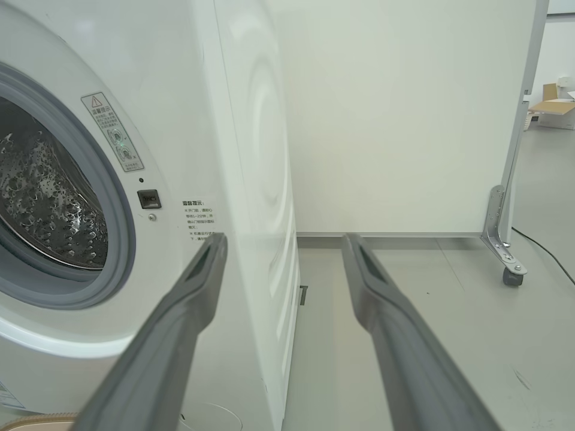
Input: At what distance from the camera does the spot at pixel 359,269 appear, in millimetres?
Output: approximately 99mm
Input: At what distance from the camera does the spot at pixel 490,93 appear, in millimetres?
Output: approximately 840mm
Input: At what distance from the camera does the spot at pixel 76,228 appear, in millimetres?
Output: approximately 583mm
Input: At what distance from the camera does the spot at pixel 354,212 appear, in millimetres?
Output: approximately 1016mm
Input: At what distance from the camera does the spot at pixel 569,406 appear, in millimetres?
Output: approximately 533mm
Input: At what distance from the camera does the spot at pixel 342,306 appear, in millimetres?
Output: approximately 828mm
